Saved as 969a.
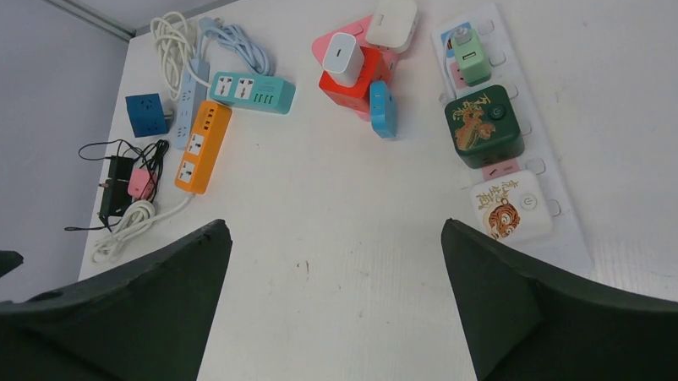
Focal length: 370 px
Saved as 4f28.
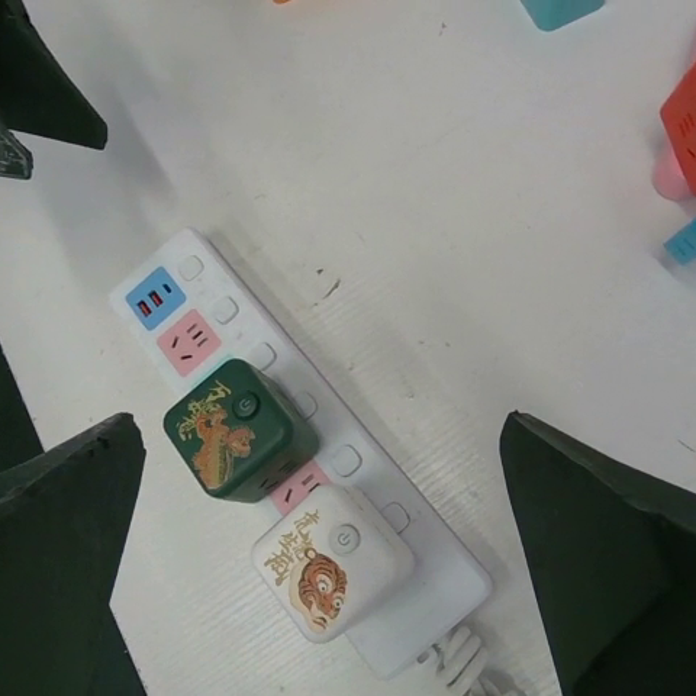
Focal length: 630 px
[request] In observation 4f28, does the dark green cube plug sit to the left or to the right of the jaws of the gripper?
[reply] left
